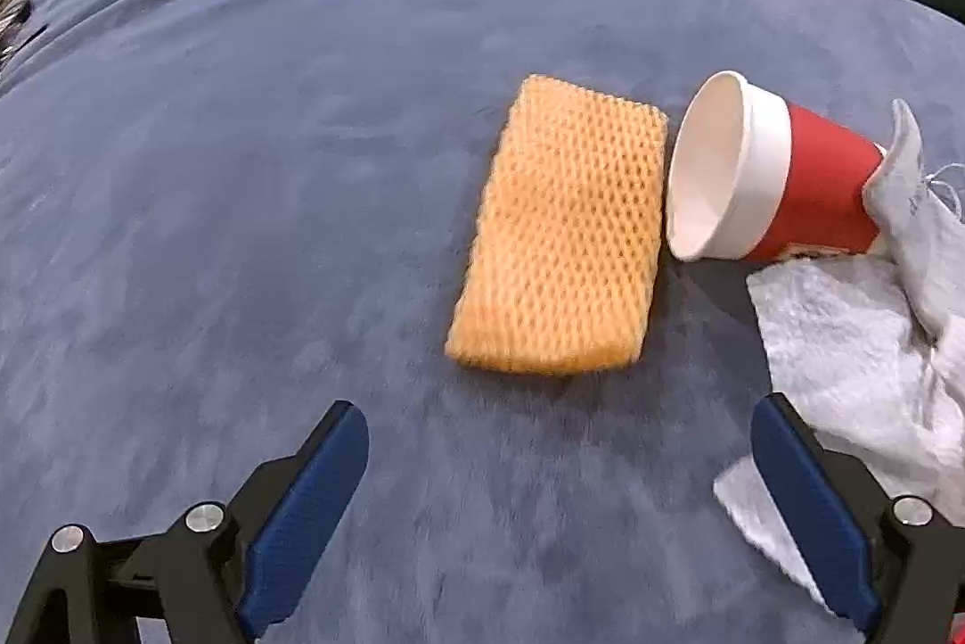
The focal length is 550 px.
How far away does the orange sponge cloth sit from the point where this was shot?
7.3 in
What's the minimum gripper opening that fits around the orange sponge cloth?
2.6 in
For this image, determine the depth of the red paper cup at pixel (768, 179).
6.4 in
How far is the orange sponge cloth at pixel (560, 276) away from the red paper cup at pixel (768, 179)?
3.0 in
